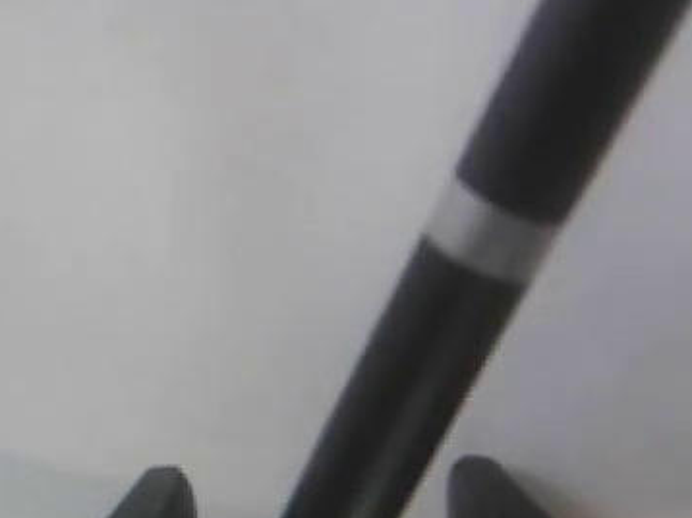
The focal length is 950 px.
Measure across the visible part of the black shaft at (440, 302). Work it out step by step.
Real size: about 1.3 cm
Endpoints: (401, 281), (497, 335)
Size in the image = sqrt((497 - 401)^2 + (335 - 281)^2) = 110 px
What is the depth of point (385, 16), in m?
0.11
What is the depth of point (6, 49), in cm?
13.5
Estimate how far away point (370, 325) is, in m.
0.12
